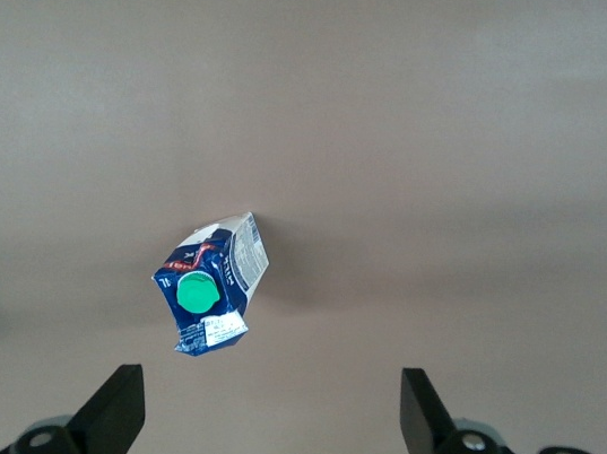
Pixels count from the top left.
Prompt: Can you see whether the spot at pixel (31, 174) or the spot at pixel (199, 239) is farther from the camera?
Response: The spot at pixel (31, 174).

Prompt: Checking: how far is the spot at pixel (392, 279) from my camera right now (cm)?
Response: 54.7 cm.

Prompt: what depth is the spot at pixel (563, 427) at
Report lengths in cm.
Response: 59.0 cm.

